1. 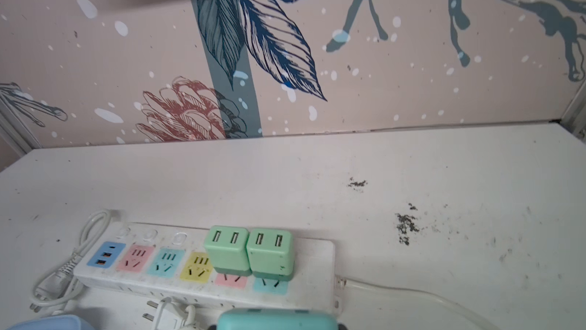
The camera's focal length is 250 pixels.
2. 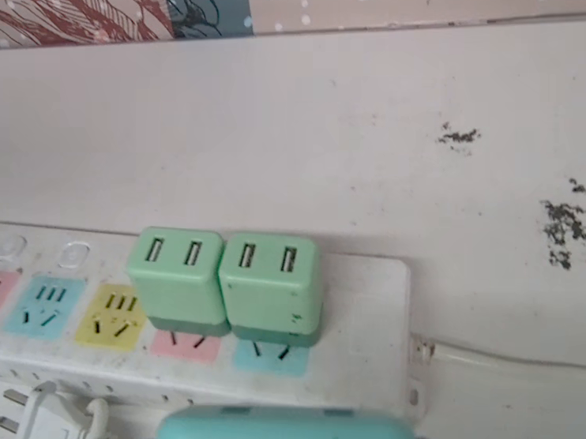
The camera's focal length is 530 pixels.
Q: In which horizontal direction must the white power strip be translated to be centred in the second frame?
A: right
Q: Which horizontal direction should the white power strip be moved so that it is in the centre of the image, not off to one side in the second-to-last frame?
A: right
